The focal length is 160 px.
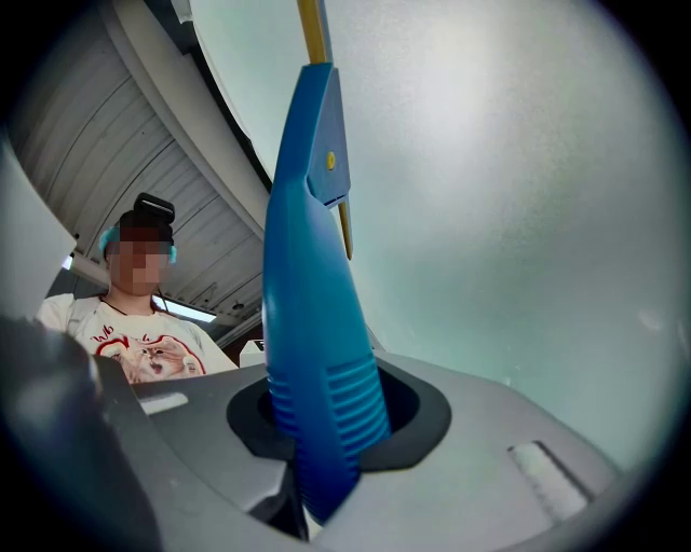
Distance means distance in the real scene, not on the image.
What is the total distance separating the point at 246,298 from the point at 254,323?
600mm

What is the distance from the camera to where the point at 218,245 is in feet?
5.883

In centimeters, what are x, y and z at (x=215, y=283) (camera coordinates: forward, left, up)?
(217.9, 200.0, -22.1)

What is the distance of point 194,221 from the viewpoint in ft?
4.552

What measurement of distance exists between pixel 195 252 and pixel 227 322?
1.845 m

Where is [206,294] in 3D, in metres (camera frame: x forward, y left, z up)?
(2.220, 2.245, -0.429)

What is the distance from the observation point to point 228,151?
3.190 feet

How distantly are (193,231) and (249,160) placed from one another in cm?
108.0

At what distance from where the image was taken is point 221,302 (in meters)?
2.575

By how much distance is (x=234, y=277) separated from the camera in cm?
237.1

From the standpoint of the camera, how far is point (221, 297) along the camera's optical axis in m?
2.487

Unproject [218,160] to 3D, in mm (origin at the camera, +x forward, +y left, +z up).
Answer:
(974, 998, 878)

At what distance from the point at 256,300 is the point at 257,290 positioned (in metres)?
0.360

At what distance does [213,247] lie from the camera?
176.6cm

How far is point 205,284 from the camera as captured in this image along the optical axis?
206.4 centimetres

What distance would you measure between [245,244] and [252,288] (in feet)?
3.649

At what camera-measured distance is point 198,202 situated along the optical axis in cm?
127.8

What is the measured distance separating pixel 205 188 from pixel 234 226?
1.996ft
